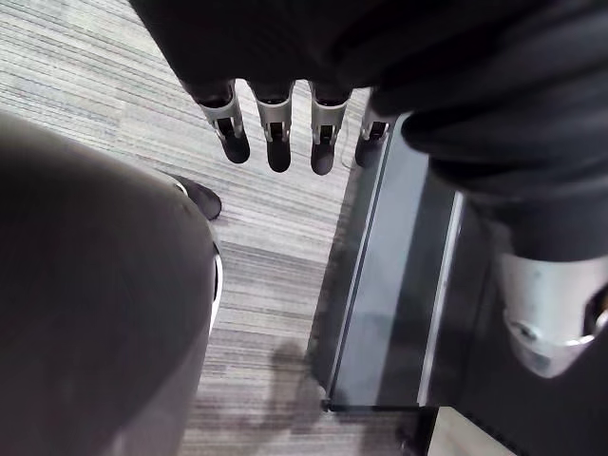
Operator: From this vantage point, how far off is pixel [65, 144]?
Robot: 12 cm
Operator: How far does the camera sit from pixel [76, 200]?
Robot: 12 cm
Operator: ok so pixel [433, 297] and pixel [45, 209], which one is further away from the camera in this shot
Robot: pixel [433, 297]
Operator: Camera-to-pixel [262, 404] range?
Robot: 60 cm
Operator: Find the distance between pixel [65, 144] and pixel [237, 72].
Robot: 10 cm
Operator: Give an estimate of the distance between pixel [262, 404] and pixel [76, 200].
Robot: 60 cm
Operator: Figure out whether pixel [223, 109] or pixel [237, 72] is nearer the camera.
Robot: pixel [237, 72]
